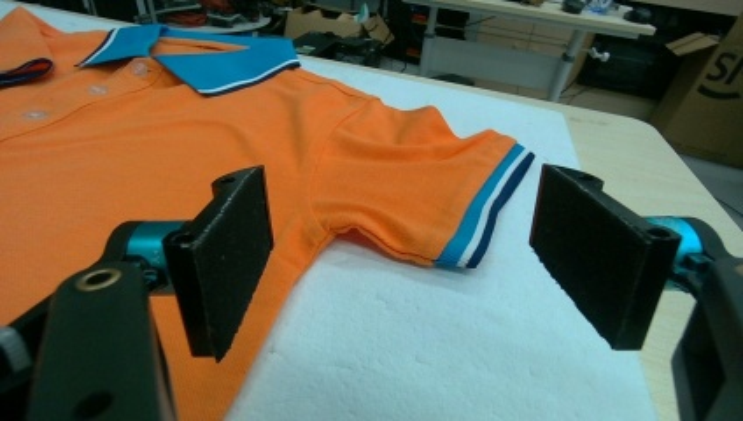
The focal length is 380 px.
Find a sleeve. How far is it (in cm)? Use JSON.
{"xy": [414, 186], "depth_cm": 22.4}
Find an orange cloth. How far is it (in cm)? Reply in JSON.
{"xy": [120, 144], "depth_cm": 23.2}
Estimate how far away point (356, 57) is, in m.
1.659
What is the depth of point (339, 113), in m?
0.288
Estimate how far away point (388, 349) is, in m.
0.144
